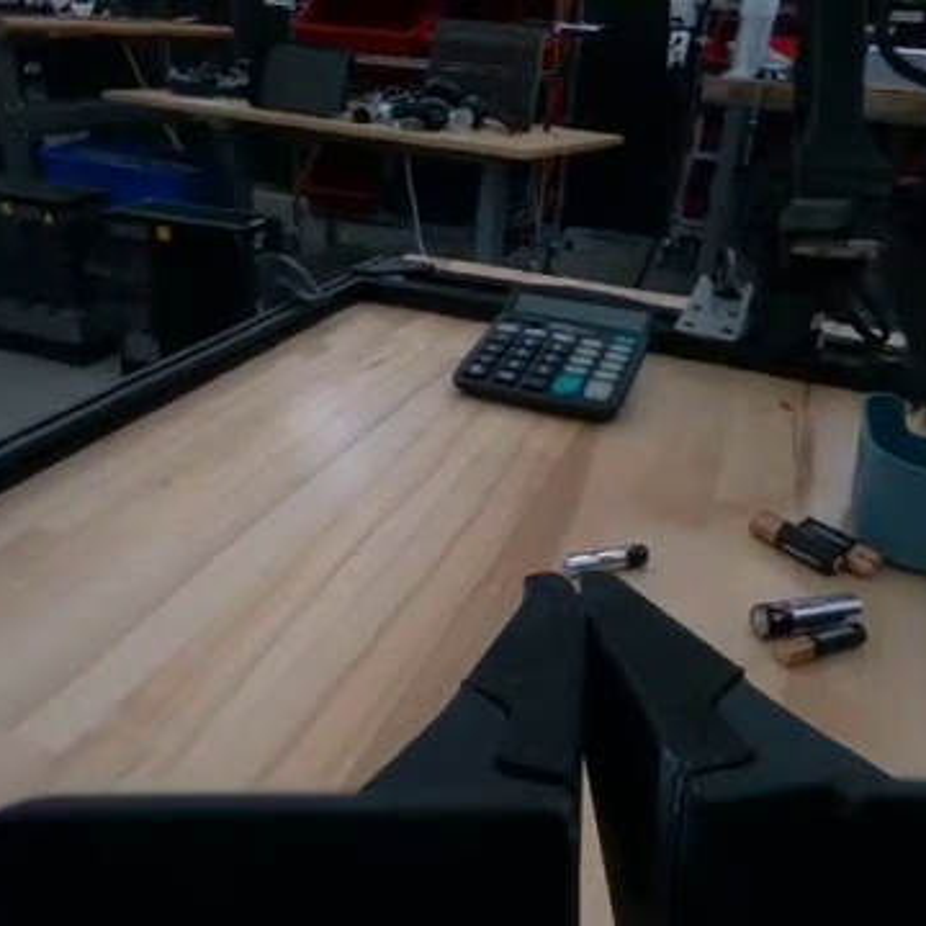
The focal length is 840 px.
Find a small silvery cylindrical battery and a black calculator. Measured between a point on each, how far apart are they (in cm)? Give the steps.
Small silvery cylindrical battery: at (780, 618), depth ≈ 35.8 cm
Black calculator: at (559, 356), depth ≈ 59.7 cm
Offset across the image ≈ 16.3 cm
Depth offset = 59.7 − 35.8 = 23.9 cm
Total distance = √(offset across the image² + depth offset²) = √(16.3² + 23.9²) = 28.9 cm
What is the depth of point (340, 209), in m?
3.492
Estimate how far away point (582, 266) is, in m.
3.430
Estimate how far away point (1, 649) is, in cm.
32.5
